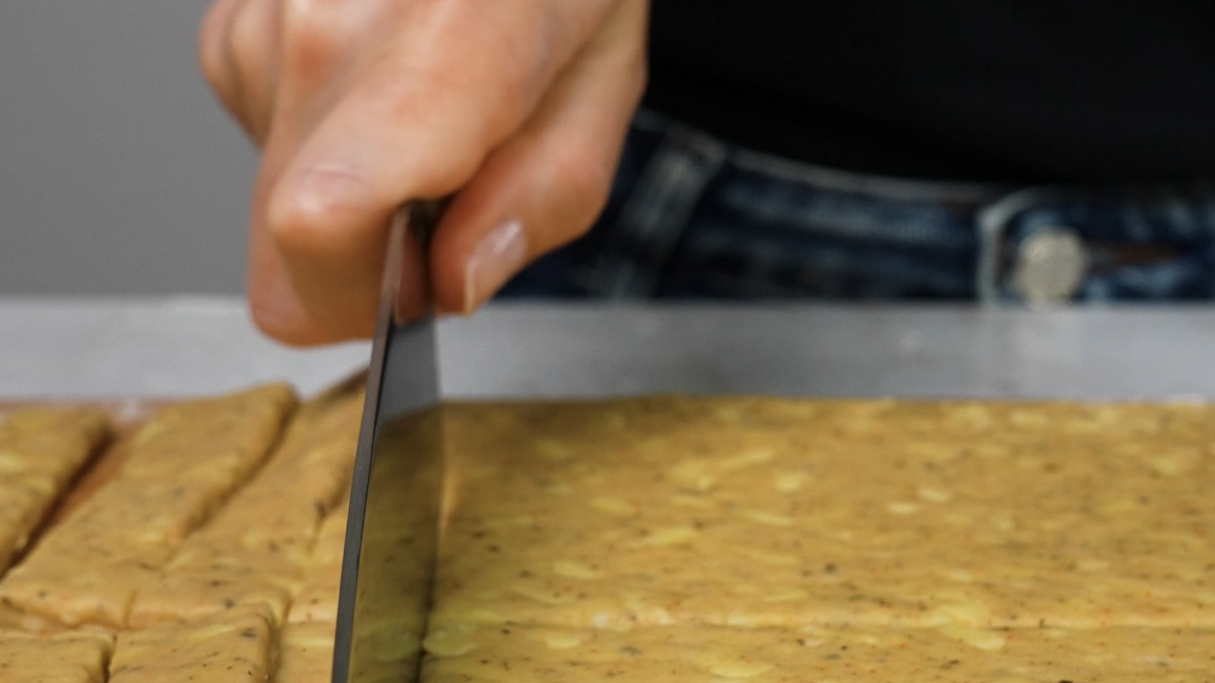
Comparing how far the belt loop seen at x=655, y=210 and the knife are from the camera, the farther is the belt loop.
